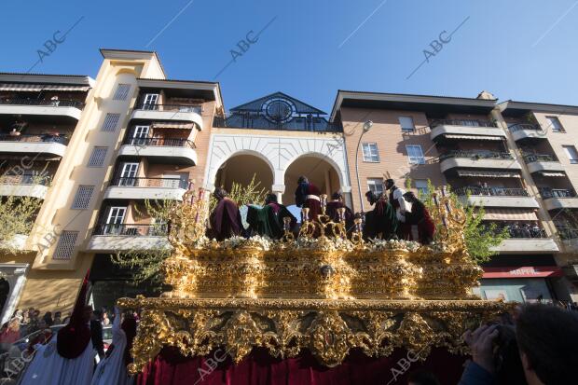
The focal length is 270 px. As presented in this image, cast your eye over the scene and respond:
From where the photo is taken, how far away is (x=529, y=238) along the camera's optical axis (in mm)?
17219

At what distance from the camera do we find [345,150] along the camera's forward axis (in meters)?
18.4

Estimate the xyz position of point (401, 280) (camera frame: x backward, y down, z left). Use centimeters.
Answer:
(-380, 123, -158)

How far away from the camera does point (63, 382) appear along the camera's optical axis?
153 inches

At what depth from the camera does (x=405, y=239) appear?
4852 millimetres

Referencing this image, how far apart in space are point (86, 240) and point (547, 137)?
34.1 meters

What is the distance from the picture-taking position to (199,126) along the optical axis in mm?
18938

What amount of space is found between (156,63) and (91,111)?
274 inches

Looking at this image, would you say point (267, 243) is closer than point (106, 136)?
Yes

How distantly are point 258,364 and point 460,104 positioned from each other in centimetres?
2523

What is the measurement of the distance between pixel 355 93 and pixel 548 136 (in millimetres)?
16490

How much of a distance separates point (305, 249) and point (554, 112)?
3110 centimetres

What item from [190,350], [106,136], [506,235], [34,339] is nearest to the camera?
[190,350]

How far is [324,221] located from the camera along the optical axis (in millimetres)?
4742

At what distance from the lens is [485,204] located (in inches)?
715

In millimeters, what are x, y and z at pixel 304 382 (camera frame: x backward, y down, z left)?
(-3227, 2274, -184)

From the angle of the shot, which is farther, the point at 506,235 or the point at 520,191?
the point at 520,191

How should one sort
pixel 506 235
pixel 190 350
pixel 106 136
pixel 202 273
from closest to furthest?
pixel 190 350 < pixel 202 273 < pixel 506 235 < pixel 106 136

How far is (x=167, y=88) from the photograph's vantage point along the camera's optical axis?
20.3 meters

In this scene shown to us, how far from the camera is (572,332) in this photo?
46.3 inches

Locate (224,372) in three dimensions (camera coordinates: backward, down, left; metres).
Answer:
(-3.24, 2.16, 0.78)

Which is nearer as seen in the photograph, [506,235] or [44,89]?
[506,235]

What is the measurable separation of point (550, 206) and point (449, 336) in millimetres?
22540
